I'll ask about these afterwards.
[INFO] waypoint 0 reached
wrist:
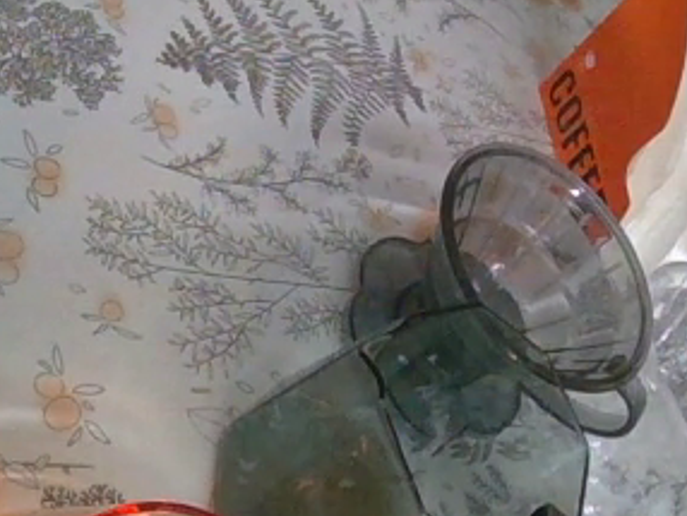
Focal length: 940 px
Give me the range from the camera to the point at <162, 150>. 37.9 cm
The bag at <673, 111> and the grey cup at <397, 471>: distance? 29.1 cm
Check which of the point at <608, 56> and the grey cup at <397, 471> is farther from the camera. The point at <608, 56>
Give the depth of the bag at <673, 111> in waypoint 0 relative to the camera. 46.7 cm
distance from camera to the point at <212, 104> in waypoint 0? 40.7 cm
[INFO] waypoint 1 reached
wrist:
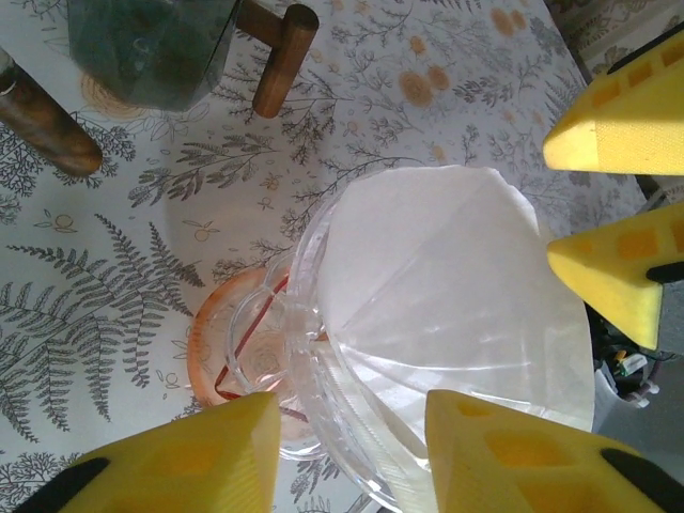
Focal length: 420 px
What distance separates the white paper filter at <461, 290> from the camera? 15.7 cm
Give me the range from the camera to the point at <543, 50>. 55.5 cm
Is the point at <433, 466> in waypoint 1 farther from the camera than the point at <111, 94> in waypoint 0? No
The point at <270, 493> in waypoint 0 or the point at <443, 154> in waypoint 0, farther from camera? The point at <443, 154> in waypoint 0
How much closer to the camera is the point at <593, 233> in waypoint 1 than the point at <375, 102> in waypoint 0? 34.6 cm
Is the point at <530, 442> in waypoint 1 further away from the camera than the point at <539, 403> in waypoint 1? No
